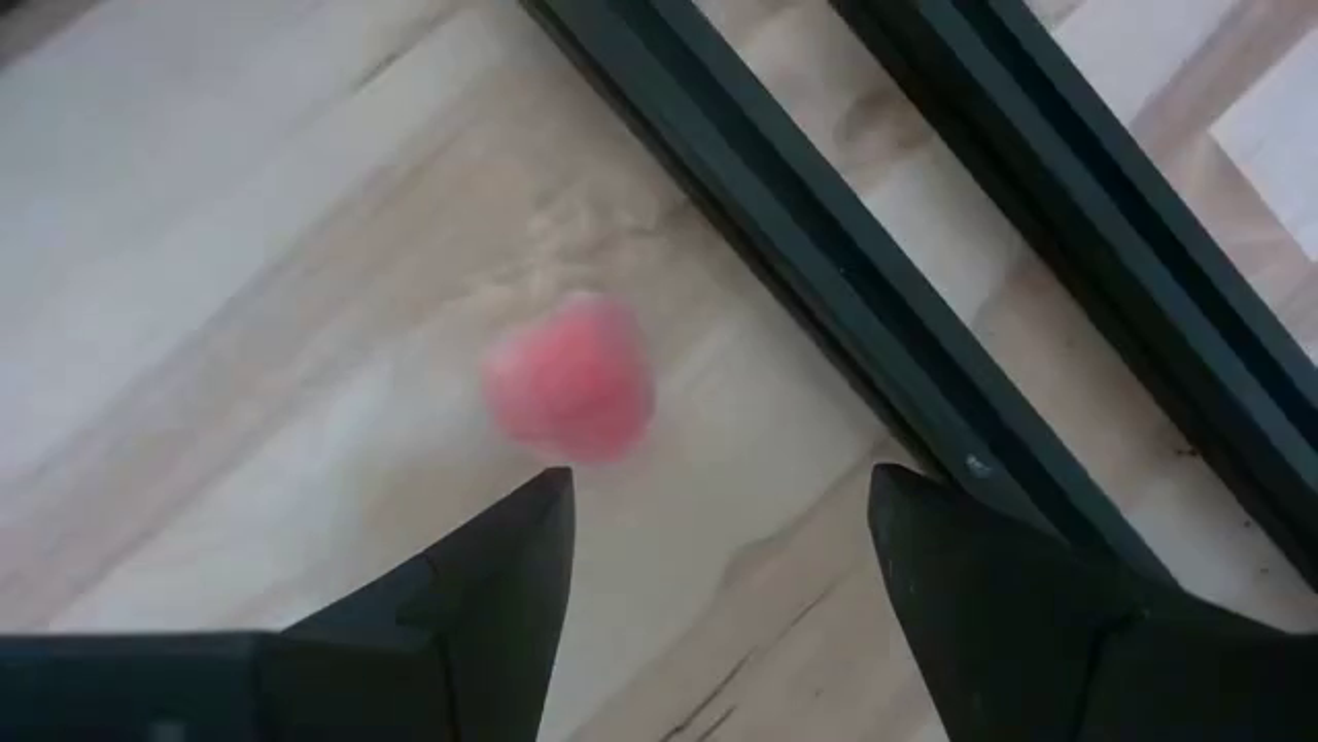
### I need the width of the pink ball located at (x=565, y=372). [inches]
Something like 1.4 inches.

